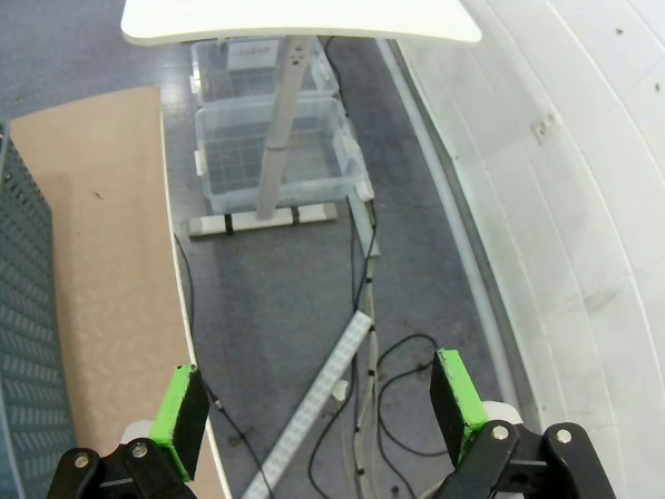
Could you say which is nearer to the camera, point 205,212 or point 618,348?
point 618,348

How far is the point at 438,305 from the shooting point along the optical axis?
1.368 m

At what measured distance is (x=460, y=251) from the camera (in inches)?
57.73

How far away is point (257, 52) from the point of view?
1547 millimetres

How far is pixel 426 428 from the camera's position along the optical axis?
3.932ft

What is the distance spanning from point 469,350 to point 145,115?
125.4 centimetres

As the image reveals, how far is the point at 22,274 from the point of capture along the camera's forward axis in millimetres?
247

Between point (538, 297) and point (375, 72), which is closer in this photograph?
point (538, 297)

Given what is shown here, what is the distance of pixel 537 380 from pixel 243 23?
132.5cm

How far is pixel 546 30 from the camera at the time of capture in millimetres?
947

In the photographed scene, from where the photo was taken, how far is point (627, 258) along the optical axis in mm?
840

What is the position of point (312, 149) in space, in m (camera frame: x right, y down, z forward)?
(-0.077, -0.381, 1.522)

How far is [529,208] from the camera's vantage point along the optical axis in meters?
1.180

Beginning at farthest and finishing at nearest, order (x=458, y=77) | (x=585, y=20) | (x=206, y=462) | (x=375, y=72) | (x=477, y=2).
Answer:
(x=375, y=72), (x=458, y=77), (x=477, y=2), (x=585, y=20), (x=206, y=462)

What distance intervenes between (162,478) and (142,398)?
0.266m

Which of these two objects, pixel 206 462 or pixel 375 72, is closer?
pixel 206 462

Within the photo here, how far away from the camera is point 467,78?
1354 millimetres

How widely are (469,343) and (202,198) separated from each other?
1058 mm

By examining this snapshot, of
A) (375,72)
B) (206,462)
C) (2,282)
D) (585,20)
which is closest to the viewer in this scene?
(2,282)

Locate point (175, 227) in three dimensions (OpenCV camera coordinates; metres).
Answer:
(-0.524, -0.075, 1.290)

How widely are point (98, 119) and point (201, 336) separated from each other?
0.896 metres

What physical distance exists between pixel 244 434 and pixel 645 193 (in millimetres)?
1264

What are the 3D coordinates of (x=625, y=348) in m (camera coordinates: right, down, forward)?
(0.780, 0.255, 0.859)
